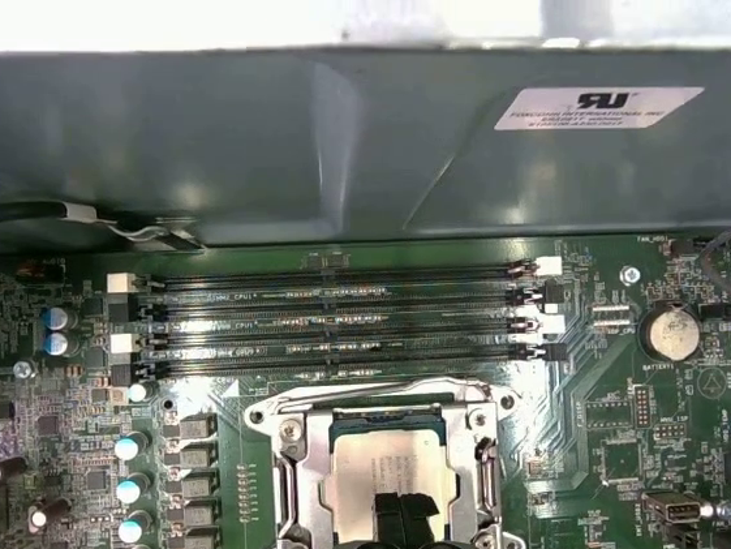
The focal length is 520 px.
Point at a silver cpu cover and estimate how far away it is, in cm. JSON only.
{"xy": [329, 475], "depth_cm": 18.5}
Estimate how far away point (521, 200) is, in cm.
14.7
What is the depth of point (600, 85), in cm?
7.9
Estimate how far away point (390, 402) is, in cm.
19.2
